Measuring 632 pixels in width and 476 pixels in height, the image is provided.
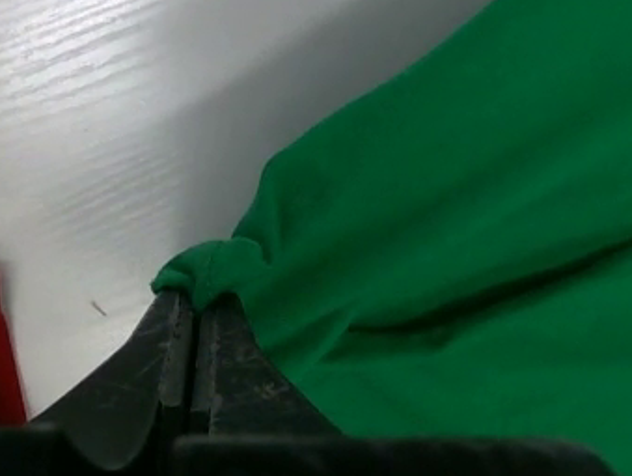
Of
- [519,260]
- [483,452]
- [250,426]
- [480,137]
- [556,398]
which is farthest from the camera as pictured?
[556,398]

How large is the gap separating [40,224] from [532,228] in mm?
146

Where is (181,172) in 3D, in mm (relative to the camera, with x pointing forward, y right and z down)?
(222, -42, -20)

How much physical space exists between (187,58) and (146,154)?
0.03 meters

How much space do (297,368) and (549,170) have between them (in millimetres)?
86

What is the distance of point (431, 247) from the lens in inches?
7.80

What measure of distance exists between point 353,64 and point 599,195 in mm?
77

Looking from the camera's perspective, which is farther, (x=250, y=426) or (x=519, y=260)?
(x=519, y=260)

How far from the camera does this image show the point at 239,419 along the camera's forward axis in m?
0.08

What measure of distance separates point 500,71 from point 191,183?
3.77 inches

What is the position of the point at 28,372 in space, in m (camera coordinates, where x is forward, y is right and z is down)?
(0.240, -0.098, 0.046)

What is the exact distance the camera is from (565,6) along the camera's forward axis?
181 millimetres

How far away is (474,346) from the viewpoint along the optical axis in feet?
0.73

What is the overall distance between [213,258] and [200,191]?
7.9cm

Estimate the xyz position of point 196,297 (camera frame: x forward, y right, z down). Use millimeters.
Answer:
(131, -22, 11)

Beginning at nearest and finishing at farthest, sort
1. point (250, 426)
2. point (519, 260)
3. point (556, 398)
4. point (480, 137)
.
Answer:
point (250, 426) < point (480, 137) < point (519, 260) < point (556, 398)

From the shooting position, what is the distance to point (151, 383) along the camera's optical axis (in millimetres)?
91

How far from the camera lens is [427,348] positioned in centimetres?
22.2

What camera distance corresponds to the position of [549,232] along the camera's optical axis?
0.21 metres

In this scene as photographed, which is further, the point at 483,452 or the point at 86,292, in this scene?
the point at 86,292

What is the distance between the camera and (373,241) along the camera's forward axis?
19.5 centimetres

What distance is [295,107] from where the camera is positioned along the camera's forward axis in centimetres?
21.9

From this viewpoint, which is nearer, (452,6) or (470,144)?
(470,144)
